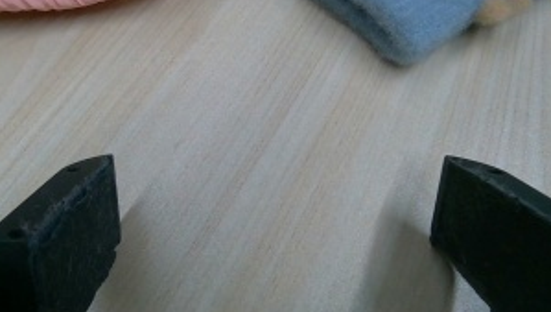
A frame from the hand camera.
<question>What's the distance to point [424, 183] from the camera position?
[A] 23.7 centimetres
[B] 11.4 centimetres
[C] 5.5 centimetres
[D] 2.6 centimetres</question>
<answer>[B]</answer>
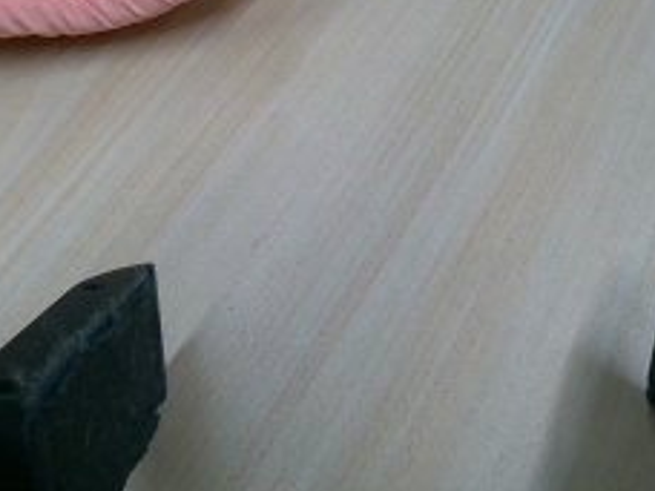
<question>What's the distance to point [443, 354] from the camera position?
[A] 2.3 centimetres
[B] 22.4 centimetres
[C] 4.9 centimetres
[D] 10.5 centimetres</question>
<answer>[D]</answer>
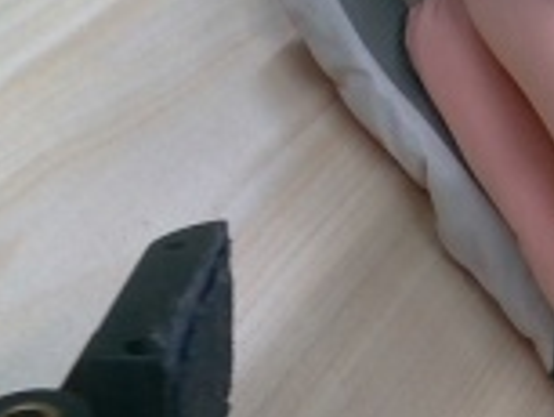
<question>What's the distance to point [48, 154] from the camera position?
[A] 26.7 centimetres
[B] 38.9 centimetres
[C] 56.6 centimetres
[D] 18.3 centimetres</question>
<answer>[D]</answer>
